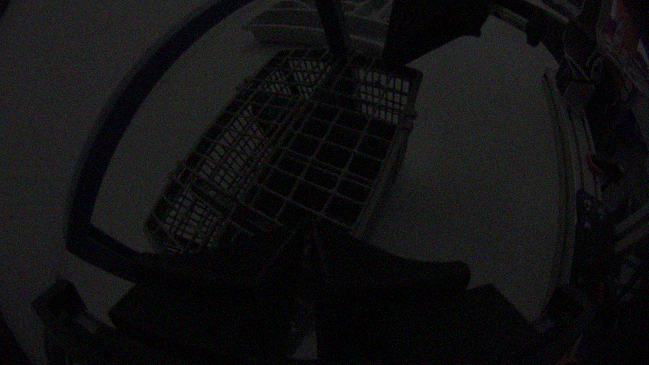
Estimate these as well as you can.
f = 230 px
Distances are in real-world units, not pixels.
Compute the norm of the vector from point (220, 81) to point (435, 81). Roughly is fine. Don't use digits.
forty-one centimetres
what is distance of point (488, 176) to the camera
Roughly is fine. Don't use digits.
twenty-two centimetres
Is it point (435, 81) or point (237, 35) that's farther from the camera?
point (237, 35)
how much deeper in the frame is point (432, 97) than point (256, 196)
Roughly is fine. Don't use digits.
sixteen centimetres
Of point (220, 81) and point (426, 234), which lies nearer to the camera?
point (426, 234)
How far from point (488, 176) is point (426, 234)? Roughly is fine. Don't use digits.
eleven centimetres
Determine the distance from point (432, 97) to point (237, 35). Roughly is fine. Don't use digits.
fifty-four centimetres
